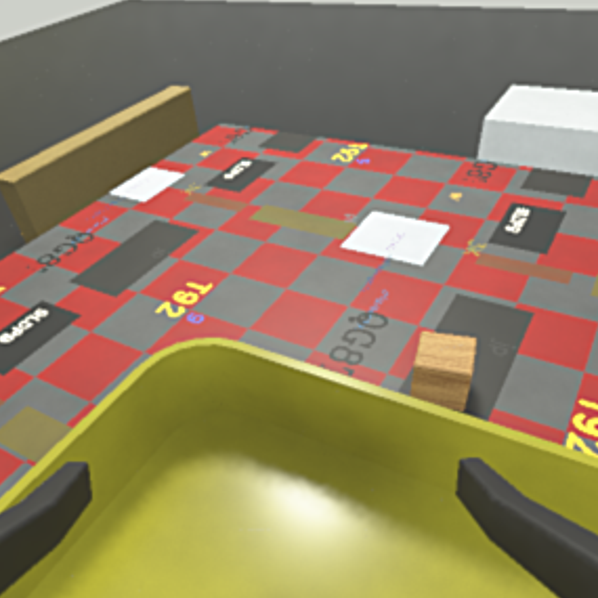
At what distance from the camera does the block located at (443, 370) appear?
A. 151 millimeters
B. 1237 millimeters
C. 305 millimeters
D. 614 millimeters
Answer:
C. 305 millimeters
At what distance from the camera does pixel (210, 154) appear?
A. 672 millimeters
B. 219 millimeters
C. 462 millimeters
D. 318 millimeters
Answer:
A. 672 millimeters
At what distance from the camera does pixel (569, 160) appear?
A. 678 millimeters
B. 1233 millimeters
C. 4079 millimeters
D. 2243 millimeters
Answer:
B. 1233 millimeters
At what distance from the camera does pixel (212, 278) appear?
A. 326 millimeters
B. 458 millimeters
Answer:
B. 458 millimeters
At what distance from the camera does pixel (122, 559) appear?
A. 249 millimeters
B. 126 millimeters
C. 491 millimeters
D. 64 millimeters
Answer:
A. 249 millimeters
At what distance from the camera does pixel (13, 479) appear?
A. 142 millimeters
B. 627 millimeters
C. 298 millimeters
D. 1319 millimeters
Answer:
C. 298 millimeters
